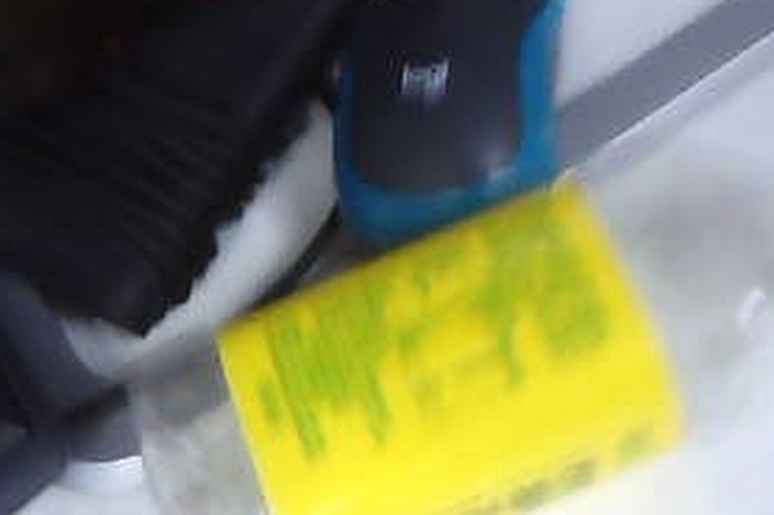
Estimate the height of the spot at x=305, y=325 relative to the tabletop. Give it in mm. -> About 56 mm.
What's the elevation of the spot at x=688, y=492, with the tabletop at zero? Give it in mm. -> About 0 mm.
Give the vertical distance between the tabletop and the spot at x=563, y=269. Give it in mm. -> About 58 mm.
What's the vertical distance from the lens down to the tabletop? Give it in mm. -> About 291 mm.
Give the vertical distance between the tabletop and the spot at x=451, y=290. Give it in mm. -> About 57 mm.
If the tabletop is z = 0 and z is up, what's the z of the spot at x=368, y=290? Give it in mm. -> About 55 mm.
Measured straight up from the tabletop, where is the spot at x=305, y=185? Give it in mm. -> About 0 mm.
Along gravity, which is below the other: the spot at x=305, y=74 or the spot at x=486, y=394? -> The spot at x=305, y=74.
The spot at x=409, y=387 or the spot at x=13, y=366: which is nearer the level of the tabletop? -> The spot at x=13, y=366.
